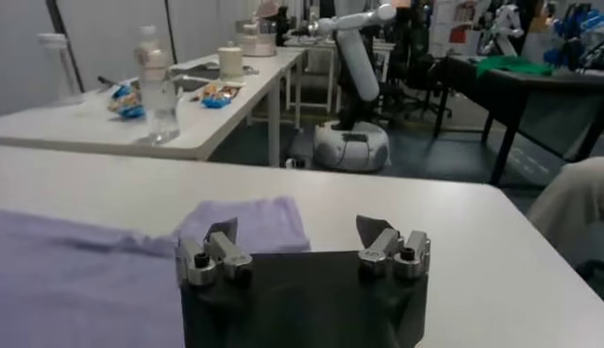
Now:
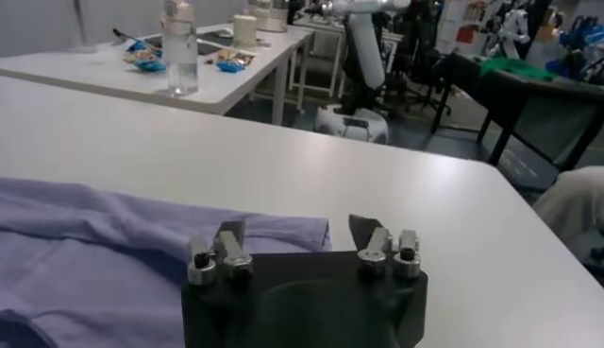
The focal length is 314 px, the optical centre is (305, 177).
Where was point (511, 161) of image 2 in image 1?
[520, 159]
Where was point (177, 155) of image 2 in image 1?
[150, 217]
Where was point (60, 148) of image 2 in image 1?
[25, 224]
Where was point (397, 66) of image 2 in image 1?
[392, 75]
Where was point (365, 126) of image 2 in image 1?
[365, 140]
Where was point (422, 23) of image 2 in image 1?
[412, 29]
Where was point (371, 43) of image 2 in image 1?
[362, 58]
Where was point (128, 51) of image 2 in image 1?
[113, 98]
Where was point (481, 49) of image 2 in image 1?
[476, 47]
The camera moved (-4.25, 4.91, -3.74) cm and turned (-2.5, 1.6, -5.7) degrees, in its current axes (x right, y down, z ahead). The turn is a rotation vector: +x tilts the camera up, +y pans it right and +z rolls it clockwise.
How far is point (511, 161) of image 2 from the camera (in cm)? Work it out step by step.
Same point in image 1: (520, 159)
Lens distortion: small
With the camera's turn undone = (520, 159) rotated by (2.5, -1.6, 5.7) degrees = (509, 166)
Disparity in y = 166 - 161 = 5 px, too small to triangulate
Depth by eye ≈ 273.1 cm
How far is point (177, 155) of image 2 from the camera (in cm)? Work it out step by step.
Same point in image 1: (150, 217)
Lens distortion: small
With the camera's turn undone = (150, 217) rotated by (2.5, -1.6, 5.7) degrees = (137, 187)
Disparity in x = 137 - 177 = -40 px
Pixels from centre = 137 - 305 = -168 px
Depth = (focal length × move right - pixels from centre × move ahead) / disparity = (314 × (-4.25) - (-168) × (-3.74)) / (-40) = (-1334.5 - 628.32) / (-40) = -1962.82 / (-40) = 49.1 cm
